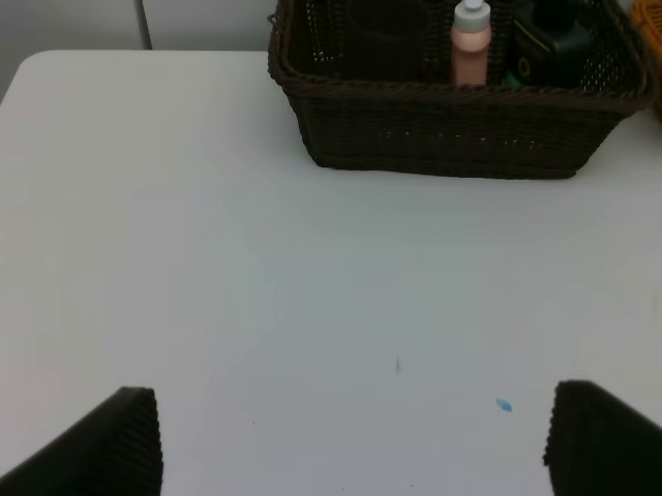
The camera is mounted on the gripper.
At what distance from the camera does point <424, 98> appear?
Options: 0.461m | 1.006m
0.461m
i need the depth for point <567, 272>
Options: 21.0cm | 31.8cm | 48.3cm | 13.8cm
48.3cm
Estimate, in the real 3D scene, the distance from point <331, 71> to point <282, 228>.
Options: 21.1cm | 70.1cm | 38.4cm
21.1cm
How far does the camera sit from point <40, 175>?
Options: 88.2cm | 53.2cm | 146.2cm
53.2cm
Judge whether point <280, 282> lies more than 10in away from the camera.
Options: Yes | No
Yes
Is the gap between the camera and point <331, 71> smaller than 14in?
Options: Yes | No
No
